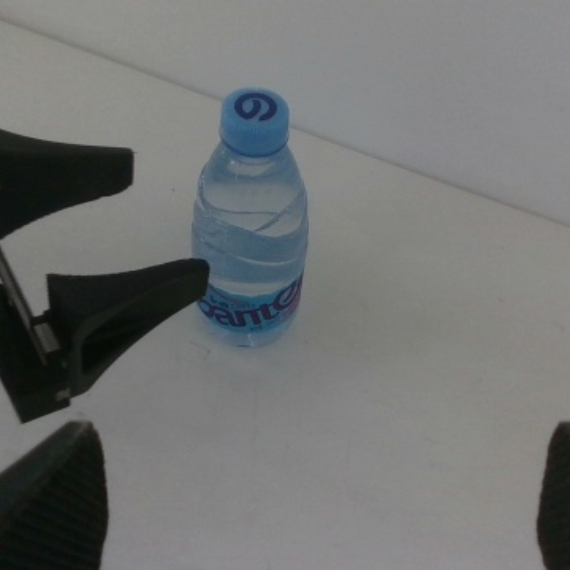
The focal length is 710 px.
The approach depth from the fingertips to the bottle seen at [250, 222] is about 251 millimeters.
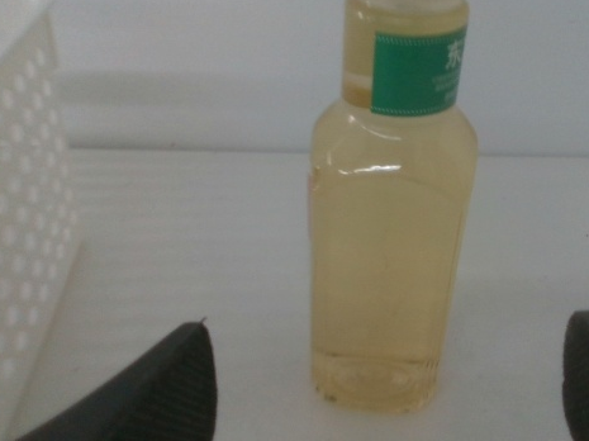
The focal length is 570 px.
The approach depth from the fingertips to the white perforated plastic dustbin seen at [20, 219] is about 132 millimeters.
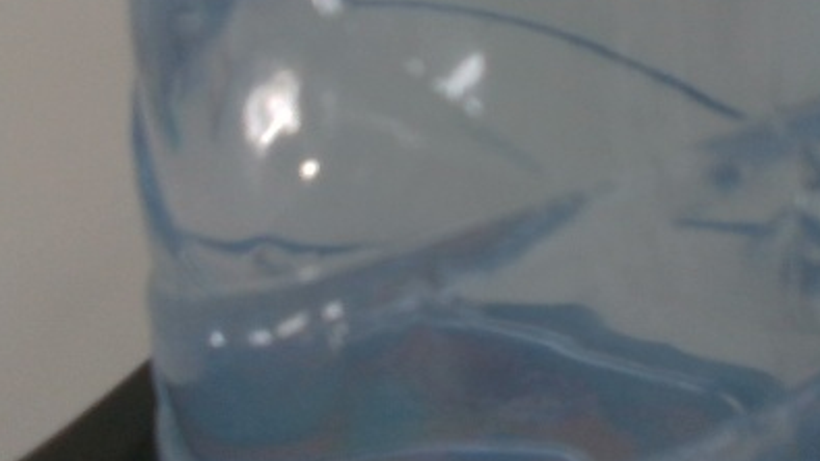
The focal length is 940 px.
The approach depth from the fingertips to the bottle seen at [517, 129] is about 175 millimeters.
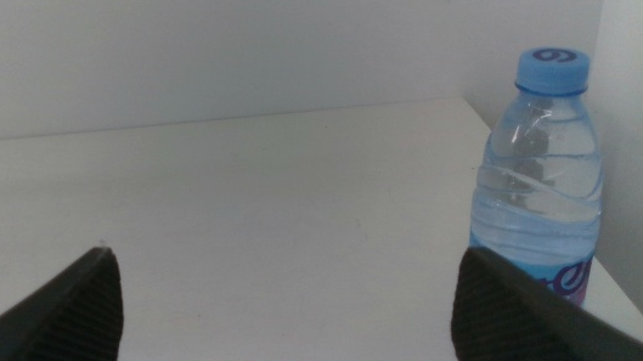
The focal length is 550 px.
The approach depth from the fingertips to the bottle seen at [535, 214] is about 143 millimeters.
